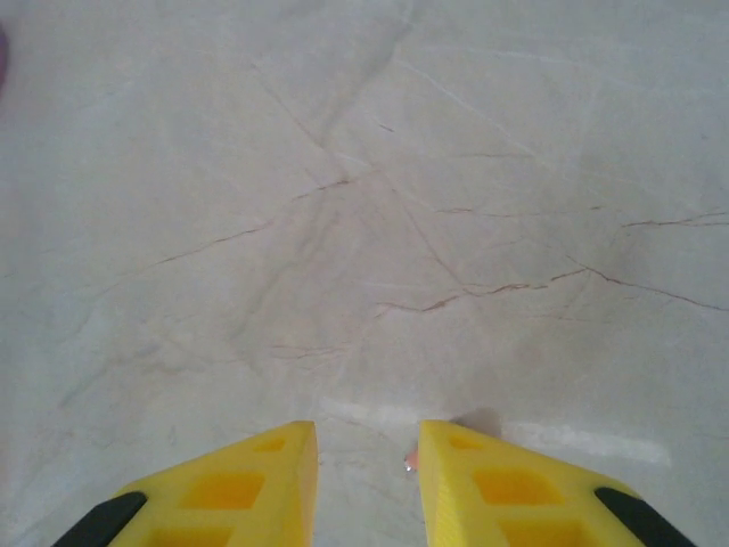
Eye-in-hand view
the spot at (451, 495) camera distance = 2.4 in
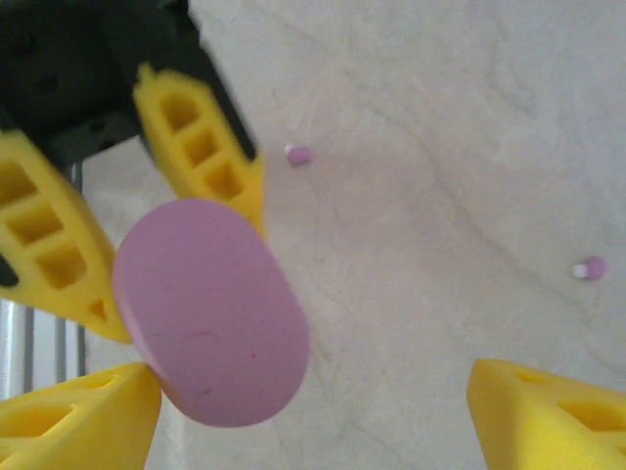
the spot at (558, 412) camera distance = 2.5 in
